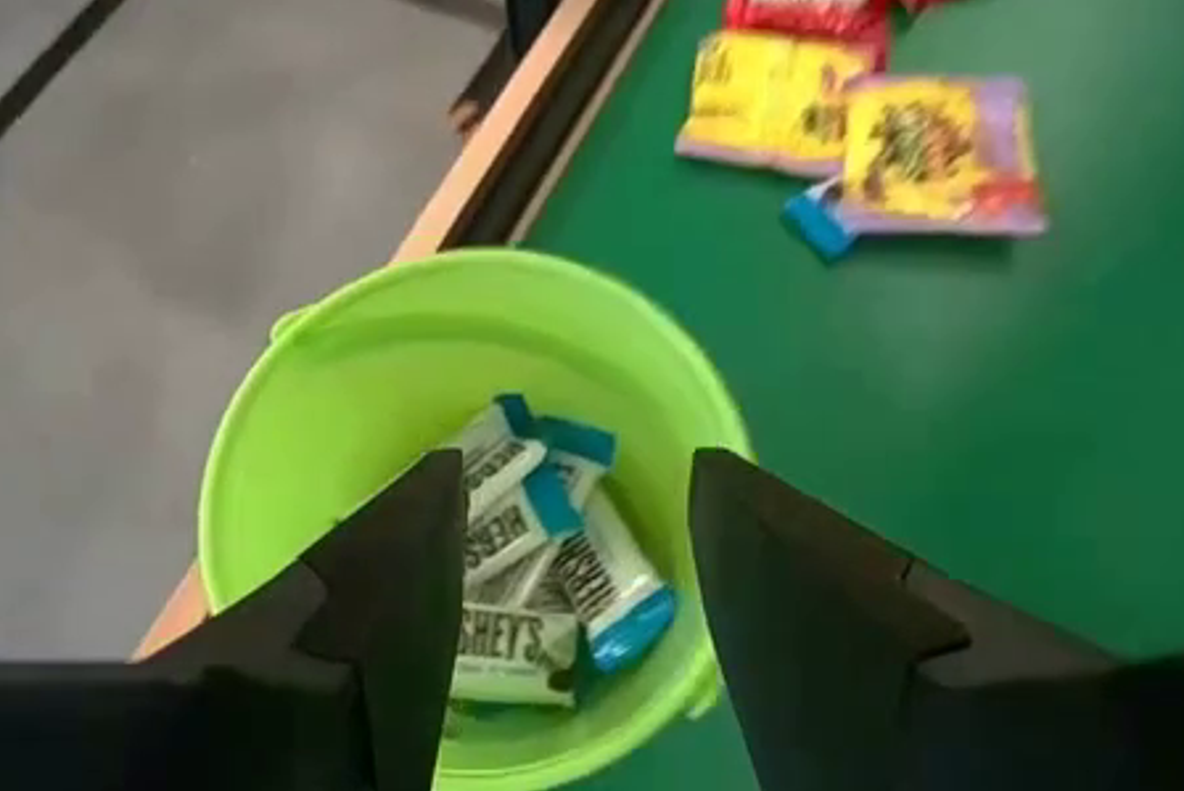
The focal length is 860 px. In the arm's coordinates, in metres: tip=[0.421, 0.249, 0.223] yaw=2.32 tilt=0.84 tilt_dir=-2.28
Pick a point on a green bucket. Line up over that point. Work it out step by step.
Green bucket: pixel (471, 324)
Going straight down, the gripper lands at: (619, 668)
Error right in the picture ≈ -0.040 m
Error up in the picture ≈ 0.102 m
Picture right, in the arm's axes = (cos(yaw), sin(yaw)) = (cos(2.32), sin(2.32)) = (-0.681, 0.732)
Picture up, in the arm's axes = (-sin(yaw), cos(yaw)) = (-0.732, -0.681)
Move = error right × picture right + error up × picture up = -0.040 × (-0.681, 0.732) + 0.102 × (-0.732, -0.681) = (-0.047, -0.099) m
Goal = tip + move = (0.421, 0.249) + (-0.047, -0.099) = (0.374, 0.150) m
Distance to move = √((-0.047)² + (-0.099)²) = 0.110 m
Lined up already (within 0.02 m)? 0.110 ≥ 0.02, so no
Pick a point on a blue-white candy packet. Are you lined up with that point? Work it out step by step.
Blue-white candy packet: pixel (619, 591)
Going straight down, the gripper lands at: (619, 668)
Error right in the picture ≈ 0.001 m
Error up in the picture ≈ 0.023 m
Picture right, in the arm's axes = (cos(yaw), sin(yaw)) = (cos(2.32), sin(2.32)) = (-0.681, 0.732)
Picture up, in the arm's axes = (-sin(yaw), cos(yaw)) = (-0.732, -0.681)
Move = error right × picture right + error up × picture up = 0.001 × (-0.681, 0.732) + 0.023 × (-0.732, -0.681) = (-0.018, -0.015) m
Goal = tip + move = (0.421, 0.249) + (-0.018, -0.015) = (0.403, 0.234) m
Distance to move = √((-0.018)² + (-0.015)²) = 0.023 m
Lined up (within 0.02 m)? 0.023 ≥ 0.02, so no
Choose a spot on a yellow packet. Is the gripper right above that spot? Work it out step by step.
Yellow packet: pixel (765, 120)
Going straight down, the gripper lands at: (619, 668)
Error right in the picture ≈ 0.082 m
Error up in the picture ≈ 0.244 m
Picture right, in the arm's axes = (cos(yaw), sin(yaw)) = (cos(2.32), sin(2.32)) = (-0.681, 0.732)
Picture up, in the arm's axes = (-sin(yaw), cos(yaw)) = (-0.732, -0.681)
Move = error right × picture right + error up × picture up = 0.082 × (-0.681, 0.732) + 0.244 × (-0.732, -0.681) = (-0.234, -0.106) m
Goal = tip + move = (0.421, 0.249) + (-0.234, -0.106) = (0.187, 0.143) m
Distance to move = √((-0.234)² + (-0.106)²) = 0.257 m
Lined up (within 0.02 m)? 0.257 ≥ 0.02, so no
